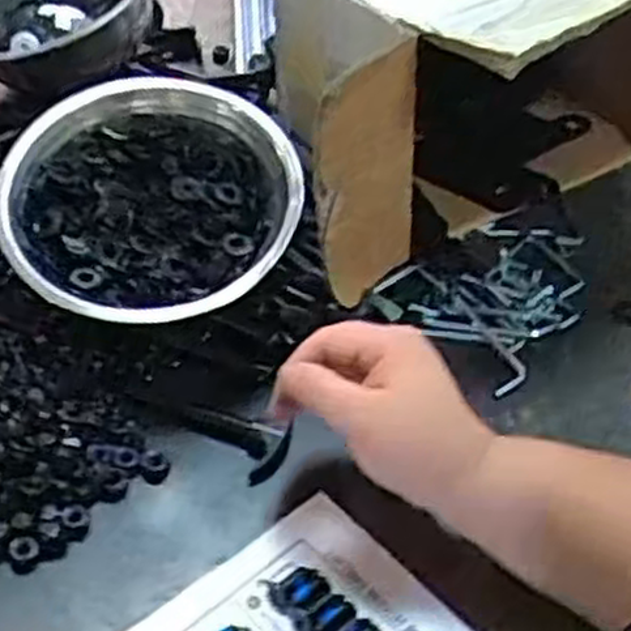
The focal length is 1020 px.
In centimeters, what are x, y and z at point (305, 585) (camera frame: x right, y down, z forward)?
(-0.6, 14.4, 53.9)

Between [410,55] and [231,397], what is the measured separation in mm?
236

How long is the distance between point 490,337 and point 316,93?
216 millimetres

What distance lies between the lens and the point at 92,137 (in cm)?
67.7

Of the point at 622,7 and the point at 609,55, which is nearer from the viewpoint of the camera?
the point at 622,7

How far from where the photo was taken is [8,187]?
2.135 feet

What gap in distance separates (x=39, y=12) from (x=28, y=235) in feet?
1.05

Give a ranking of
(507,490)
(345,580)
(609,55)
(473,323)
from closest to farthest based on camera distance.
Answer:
(507,490) → (345,580) → (473,323) → (609,55)

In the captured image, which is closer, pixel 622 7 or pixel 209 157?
pixel 622 7

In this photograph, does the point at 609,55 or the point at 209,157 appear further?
the point at 609,55

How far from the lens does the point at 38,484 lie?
1.868 ft

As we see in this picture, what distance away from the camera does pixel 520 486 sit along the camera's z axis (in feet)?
1.62

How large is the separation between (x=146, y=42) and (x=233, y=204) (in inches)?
11.55

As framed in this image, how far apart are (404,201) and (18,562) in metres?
0.34

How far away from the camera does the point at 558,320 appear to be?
2.290 ft

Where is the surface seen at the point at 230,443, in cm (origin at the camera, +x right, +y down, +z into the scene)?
(-5.2, 7.8, 61.5)

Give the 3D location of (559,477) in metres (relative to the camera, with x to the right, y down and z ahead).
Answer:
(0.119, 0.079, 0.498)

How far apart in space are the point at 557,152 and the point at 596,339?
0.565 ft

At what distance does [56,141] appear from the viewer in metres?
0.67

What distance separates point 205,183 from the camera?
67.7 cm

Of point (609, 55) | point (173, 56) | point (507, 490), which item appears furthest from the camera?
point (173, 56)

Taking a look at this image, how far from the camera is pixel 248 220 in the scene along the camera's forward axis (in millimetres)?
667

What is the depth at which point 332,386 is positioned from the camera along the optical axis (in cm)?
50.6
